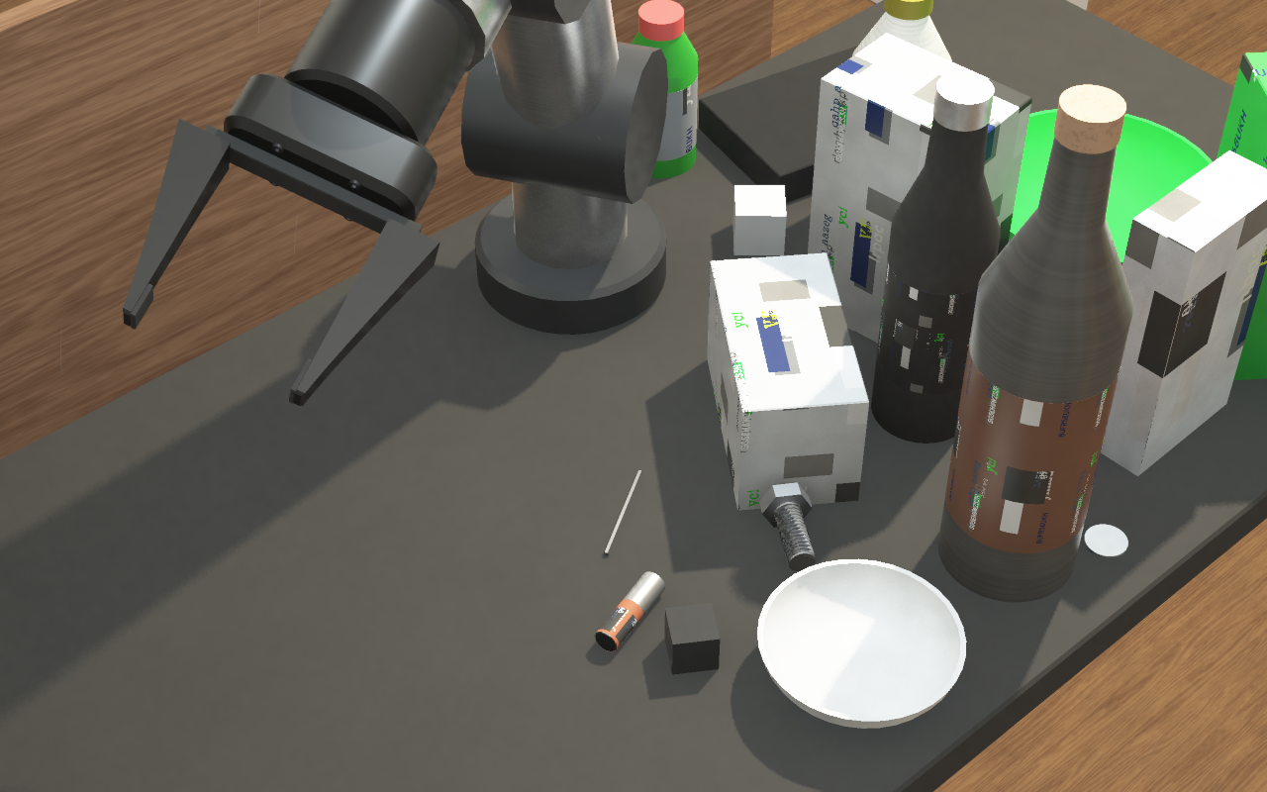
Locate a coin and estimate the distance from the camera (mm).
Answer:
[1106, 541], 1082 mm

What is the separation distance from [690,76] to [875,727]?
1.641ft

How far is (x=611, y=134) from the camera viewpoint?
111.4 centimetres

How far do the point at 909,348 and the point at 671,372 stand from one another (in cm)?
16.1

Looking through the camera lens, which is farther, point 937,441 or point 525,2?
point 937,441

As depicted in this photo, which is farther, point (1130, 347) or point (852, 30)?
point (852, 30)

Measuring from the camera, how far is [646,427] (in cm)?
115.2

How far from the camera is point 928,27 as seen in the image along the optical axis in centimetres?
118.9

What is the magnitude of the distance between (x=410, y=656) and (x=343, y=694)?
0.134 feet

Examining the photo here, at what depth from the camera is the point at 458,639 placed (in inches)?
40.73

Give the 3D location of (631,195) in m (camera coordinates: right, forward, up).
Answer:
(-0.001, 1.151, 0.119)

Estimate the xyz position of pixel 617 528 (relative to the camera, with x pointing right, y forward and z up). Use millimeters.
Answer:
(-9, 1088, -74)

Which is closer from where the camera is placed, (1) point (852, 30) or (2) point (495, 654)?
(2) point (495, 654)

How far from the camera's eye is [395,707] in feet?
3.287

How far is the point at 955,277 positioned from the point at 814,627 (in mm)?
205

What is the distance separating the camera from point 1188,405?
1.118 meters

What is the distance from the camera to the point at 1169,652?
6.633 feet

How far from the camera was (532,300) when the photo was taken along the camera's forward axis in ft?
3.917
